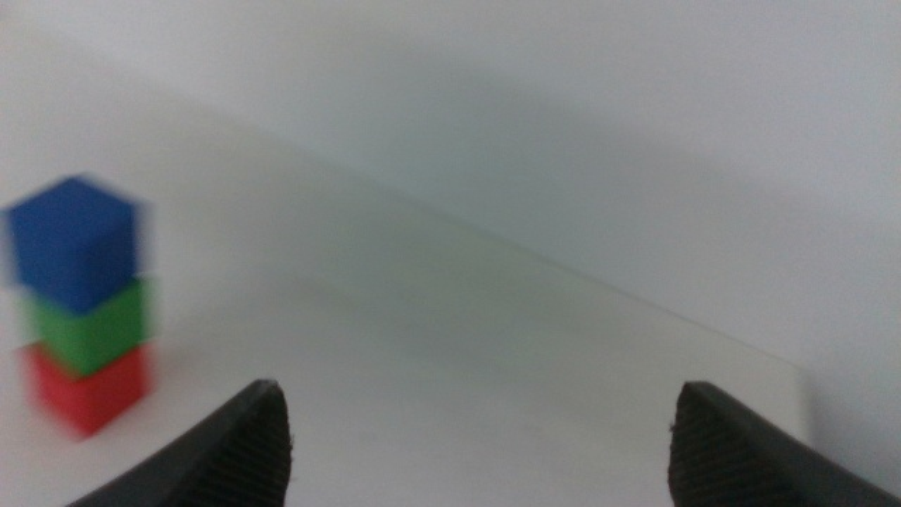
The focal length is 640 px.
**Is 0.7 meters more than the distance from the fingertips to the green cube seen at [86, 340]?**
Yes.

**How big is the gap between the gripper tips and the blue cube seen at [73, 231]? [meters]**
Approximately 0.307 meters.

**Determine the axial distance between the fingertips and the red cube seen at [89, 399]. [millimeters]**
Approximately 237 millimeters.

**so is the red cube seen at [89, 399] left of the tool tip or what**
Yes.

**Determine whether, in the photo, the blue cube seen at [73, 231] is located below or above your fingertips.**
Above.

